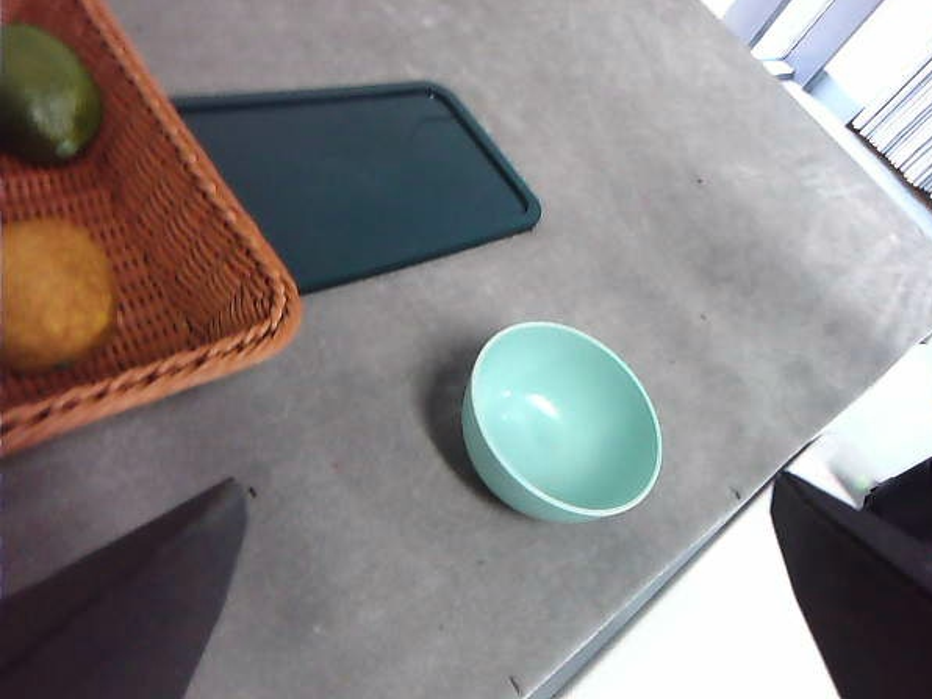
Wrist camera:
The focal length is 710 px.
Prompt: Should the camera swing left or right to carry the green fruit near [50, 97] away from the centre of the view?
Response: right

Prompt: After flipping this image so left swaps with right, is the green fruit near [50, 97] on the right or left?
Response: right

